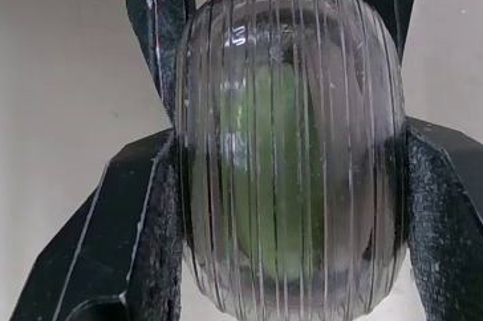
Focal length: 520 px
Q1. Set the gripper width for the green soap: how wide is it, in centimetres? Answer in JSON.
A1. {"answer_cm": 1.6}

Q2. Depth to the green soap, please. [centimetres] Answer in JSON.
A2. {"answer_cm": 8.3}

Q3. how long the green soap is, in centimetres? Answer in JSON.
A3. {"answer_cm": 3.6}

